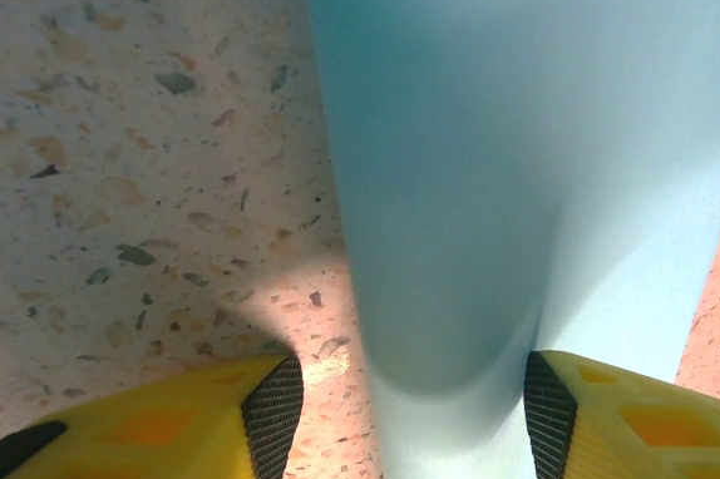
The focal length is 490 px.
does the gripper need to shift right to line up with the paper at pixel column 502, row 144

Yes

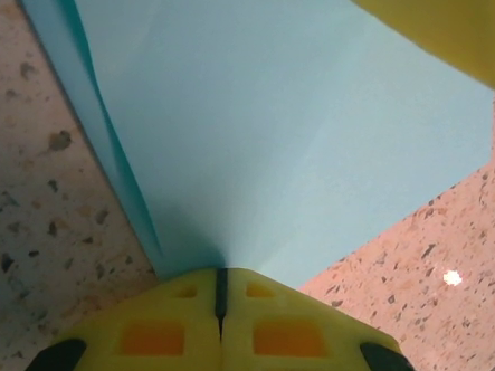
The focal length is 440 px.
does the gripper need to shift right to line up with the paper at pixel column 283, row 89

Yes

